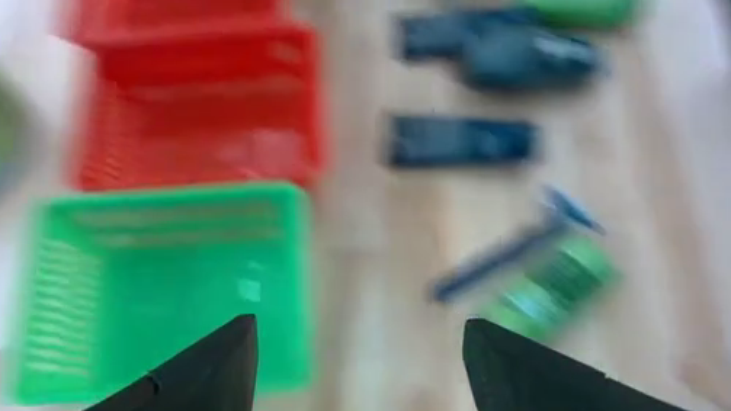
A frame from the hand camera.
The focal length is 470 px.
I want to know the distance between the gripper fingertips and the green basket located at (164,286).
Answer:
It's 8.7 inches.
